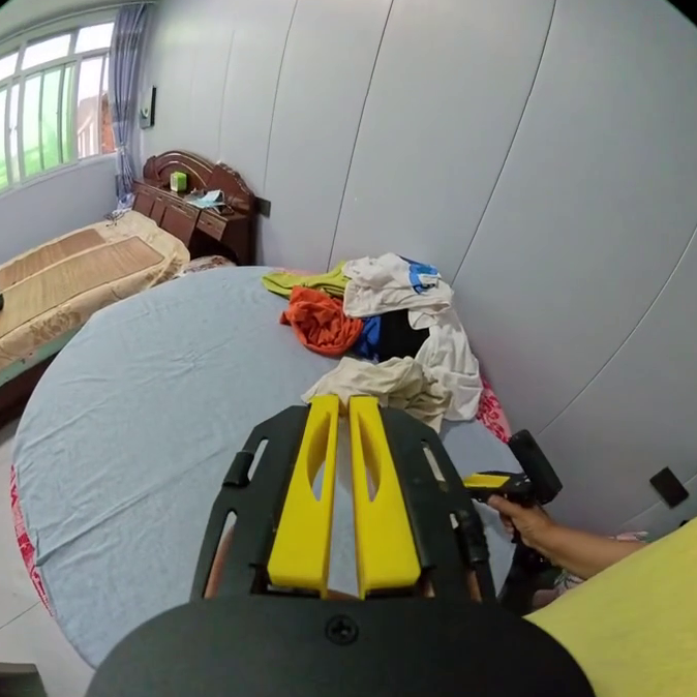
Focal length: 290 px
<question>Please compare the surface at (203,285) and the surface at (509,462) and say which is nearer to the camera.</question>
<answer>The surface at (509,462) sits closer.</answer>
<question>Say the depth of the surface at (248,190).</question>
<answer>Close to 166.8 centimetres.</answer>
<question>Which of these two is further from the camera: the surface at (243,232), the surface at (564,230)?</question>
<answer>The surface at (243,232) is deeper.</answer>
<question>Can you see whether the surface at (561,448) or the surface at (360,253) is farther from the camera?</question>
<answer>My answer is the surface at (360,253).</answer>
